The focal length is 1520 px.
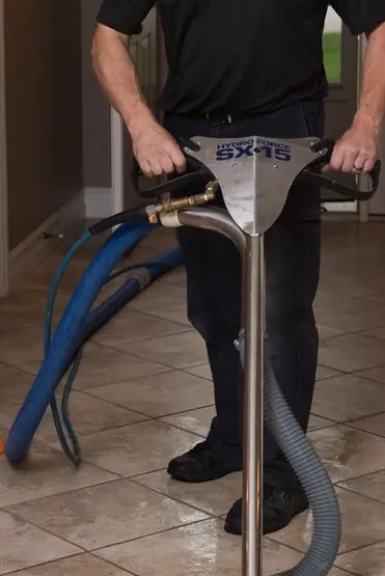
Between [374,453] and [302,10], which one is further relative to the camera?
[374,453]

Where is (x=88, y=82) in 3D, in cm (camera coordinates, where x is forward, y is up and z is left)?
(685, 93, 47)

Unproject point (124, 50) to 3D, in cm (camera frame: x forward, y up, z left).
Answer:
(320, 50, 14)

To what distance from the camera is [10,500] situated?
11.3 ft

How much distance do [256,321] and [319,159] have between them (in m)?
0.34

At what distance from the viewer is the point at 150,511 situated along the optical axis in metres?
3.37

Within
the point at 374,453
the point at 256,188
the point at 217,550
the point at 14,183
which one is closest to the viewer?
the point at 256,188

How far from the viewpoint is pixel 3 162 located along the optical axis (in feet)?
17.8

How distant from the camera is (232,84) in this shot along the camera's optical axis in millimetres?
3172

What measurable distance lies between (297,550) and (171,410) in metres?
1.03

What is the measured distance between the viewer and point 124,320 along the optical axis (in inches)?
200

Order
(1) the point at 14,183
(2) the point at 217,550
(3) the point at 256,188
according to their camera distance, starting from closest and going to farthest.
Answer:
(3) the point at 256,188 → (2) the point at 217,550 → (1) the point at 14,183

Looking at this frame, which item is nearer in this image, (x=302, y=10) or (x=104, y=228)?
(x=104, y=228)

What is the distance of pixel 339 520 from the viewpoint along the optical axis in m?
2.50

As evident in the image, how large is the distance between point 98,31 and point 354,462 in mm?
1224

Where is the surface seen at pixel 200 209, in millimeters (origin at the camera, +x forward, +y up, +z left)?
(2484, 129, -14)

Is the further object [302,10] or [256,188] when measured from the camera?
[302,10]

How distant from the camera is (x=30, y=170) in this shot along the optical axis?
6.02 metres

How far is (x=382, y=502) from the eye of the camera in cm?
341

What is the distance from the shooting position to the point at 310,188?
323 centimetres

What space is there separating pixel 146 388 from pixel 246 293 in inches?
76.4

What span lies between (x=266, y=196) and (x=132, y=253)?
3939mm

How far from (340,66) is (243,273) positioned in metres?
5.52
